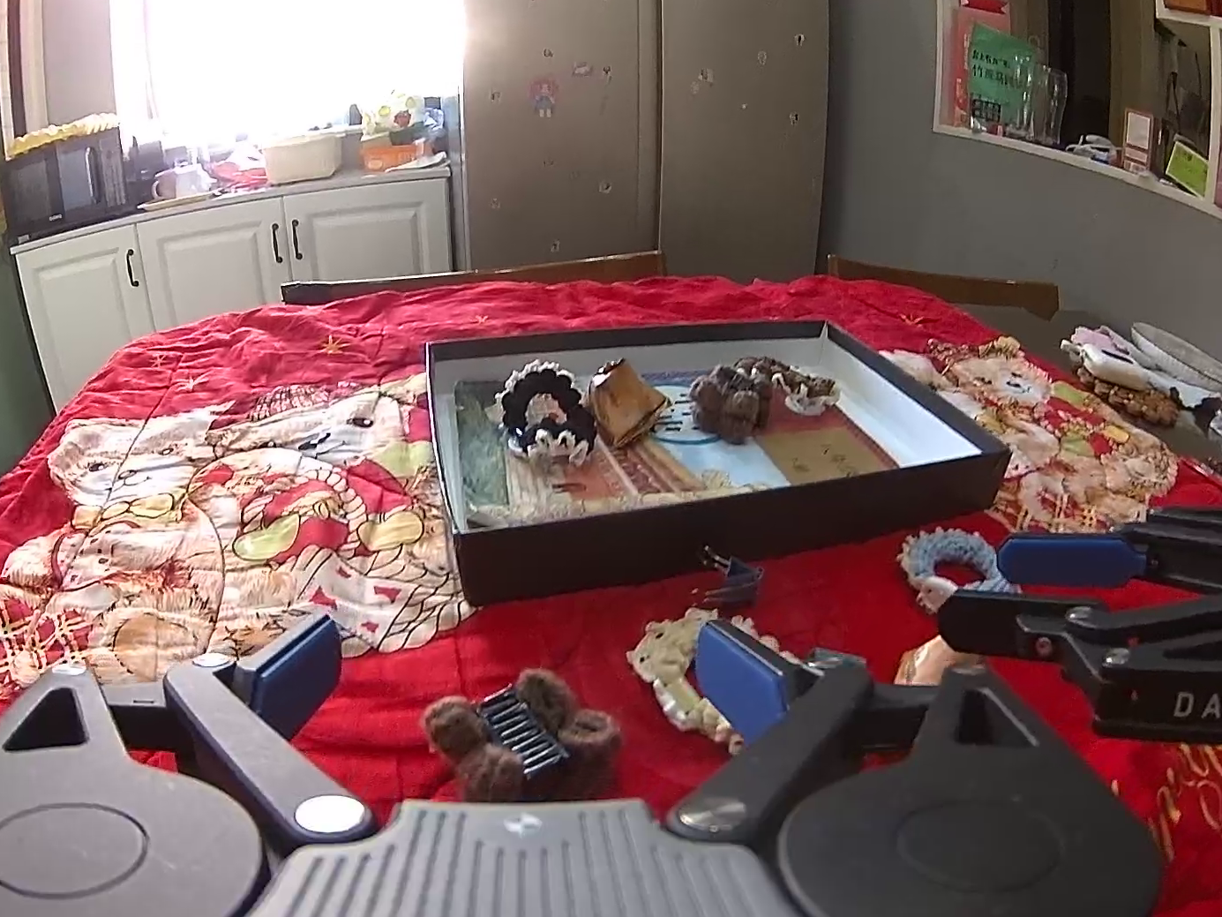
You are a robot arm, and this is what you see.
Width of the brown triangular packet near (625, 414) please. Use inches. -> Around 2 inches across.
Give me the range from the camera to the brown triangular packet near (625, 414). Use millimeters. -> 381 millimeters or so.
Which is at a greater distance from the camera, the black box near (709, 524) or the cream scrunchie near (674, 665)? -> My answer is the black box.
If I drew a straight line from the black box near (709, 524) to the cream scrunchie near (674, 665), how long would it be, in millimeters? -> Estimated: 73 millimeters.
